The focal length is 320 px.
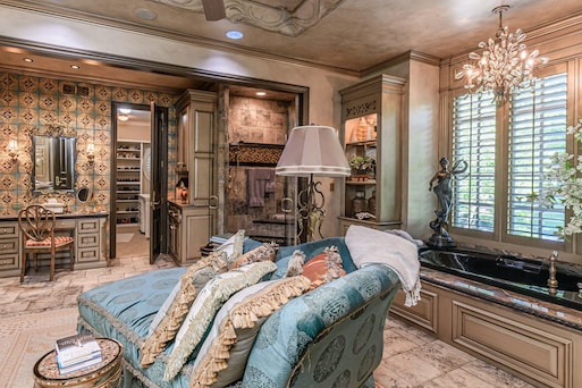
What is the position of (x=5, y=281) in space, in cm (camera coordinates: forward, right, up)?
(392, -372, -114)

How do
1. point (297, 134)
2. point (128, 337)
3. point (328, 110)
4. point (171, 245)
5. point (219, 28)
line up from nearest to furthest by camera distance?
point (128, 337), point (297, 134), point (219, 28), point (328, 110), point (171, 245)

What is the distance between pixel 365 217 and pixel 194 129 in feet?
9.16

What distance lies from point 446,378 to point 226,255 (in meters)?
1.74

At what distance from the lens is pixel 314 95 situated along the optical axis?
4302 millimetres

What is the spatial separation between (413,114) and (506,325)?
244 cm

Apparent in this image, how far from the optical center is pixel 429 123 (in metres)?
4.10

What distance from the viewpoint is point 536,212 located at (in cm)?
336

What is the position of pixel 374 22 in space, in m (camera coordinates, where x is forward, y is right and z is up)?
(3.14, 0.80, 1.67)

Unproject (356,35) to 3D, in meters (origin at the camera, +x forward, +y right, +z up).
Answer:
(3.45, 0.69, 1.70)

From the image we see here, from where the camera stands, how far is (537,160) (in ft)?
10.9

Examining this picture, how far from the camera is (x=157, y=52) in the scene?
3255mm

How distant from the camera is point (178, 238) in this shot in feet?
16.1

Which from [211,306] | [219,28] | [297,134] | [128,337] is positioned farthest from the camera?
[219,28]

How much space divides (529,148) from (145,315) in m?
3.76

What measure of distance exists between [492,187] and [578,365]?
201 centimetres

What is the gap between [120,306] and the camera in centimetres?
198

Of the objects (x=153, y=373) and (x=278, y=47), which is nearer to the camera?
(x=153, y=373)

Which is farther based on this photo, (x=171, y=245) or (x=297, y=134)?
(x=171, y=245)

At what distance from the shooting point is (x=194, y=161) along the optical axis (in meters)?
4.79

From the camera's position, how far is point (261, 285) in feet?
4.50

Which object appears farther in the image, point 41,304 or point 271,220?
point 271,220

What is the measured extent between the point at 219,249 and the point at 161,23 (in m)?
2.42
